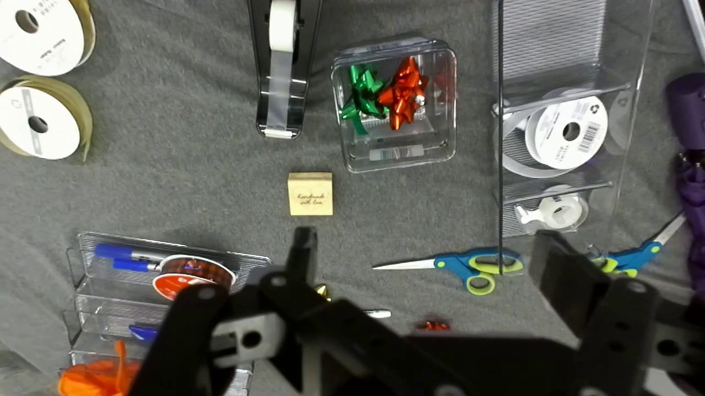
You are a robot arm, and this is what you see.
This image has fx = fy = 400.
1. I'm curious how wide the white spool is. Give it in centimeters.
About 8.9 cm, judging by the image.
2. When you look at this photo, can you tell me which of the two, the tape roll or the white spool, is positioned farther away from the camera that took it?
Looks like the tape roll.
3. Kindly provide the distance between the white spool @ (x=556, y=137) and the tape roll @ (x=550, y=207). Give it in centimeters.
Straight line: 10.8 cm.
